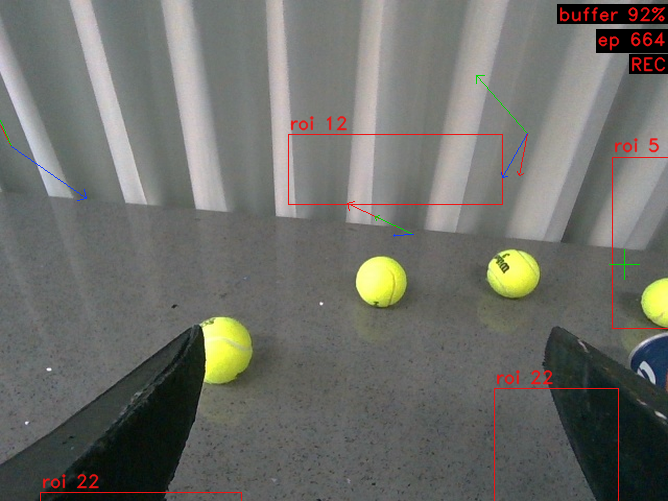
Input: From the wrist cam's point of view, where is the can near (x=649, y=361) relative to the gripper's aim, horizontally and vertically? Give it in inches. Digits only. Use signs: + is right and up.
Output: (11.2, -8.1)
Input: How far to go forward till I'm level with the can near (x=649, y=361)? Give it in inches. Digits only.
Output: 8.1
